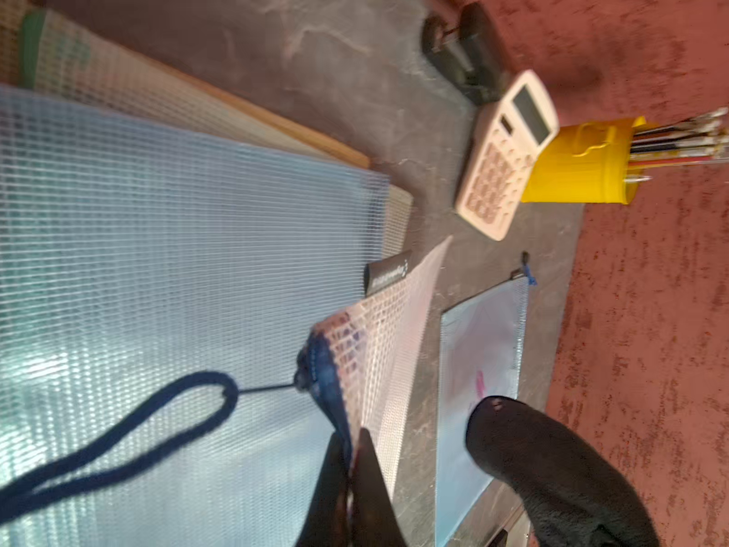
**Looking from the camera, how much further away is pixel column 673, row 82 than pixel column 443, row 180, in cm?**
7.5 centimetres.

**Pixel column 269, row 514 and pixel column 214, row 255: which is further from the camera?**
Pixel column 269, row 514.

**I'm wondering how far pixel column 80, row 505 is from pixel column 673, row 82. (in cm)**
66.4 centimetres.

**At what distance from the camera does pixel column 490, row 287 appear, in cm?**
44.1 centimetres.

**If you measured straight from pixel column 423, row 186 to pixel column 490, row 287 with a ruler, what would you get, in cm?**
21.0 centimetres.

**Could you estimate how far pixel column 80, row 505 is from the camera, in cm?**
14.7 centimetres.

